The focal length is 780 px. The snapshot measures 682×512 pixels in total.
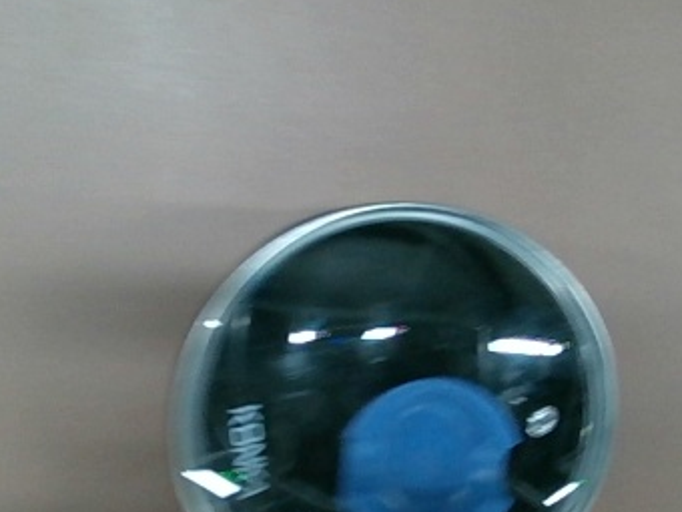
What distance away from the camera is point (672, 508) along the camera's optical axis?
40.8 centimetres

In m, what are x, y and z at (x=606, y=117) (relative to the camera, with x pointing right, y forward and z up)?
(0.128, 0.379, 0.066)

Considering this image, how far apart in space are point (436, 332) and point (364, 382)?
3.3 centimetres

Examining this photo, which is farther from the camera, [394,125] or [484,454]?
[394,125]

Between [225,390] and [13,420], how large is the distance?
0.134m

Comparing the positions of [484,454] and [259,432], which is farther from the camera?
[259,432]

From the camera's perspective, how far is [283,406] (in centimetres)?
28.8

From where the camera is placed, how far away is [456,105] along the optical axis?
14.54 inches

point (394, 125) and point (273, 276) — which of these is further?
point (394, 125)

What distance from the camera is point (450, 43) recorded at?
14.40 inches

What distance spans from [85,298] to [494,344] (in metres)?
0.187

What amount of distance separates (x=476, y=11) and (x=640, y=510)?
10.64 inches

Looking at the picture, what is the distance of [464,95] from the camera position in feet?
1.211

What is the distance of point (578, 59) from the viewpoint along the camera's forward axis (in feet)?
1.229

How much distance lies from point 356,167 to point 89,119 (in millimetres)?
122

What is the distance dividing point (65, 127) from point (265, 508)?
0.188 meters

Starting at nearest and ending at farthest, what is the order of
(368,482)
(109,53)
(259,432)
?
(368,482) → (259,432) → (109,53)

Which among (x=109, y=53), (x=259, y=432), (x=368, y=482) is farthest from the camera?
(x=109, y=53)

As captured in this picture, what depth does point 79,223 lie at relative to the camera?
35.3cm

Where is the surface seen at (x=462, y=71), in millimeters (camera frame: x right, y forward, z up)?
(56, 368, 85)

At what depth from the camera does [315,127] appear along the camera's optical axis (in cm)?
36.2

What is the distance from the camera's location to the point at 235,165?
0.359 metres

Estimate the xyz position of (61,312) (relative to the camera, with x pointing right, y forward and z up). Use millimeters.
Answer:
(-129, 356, -26)
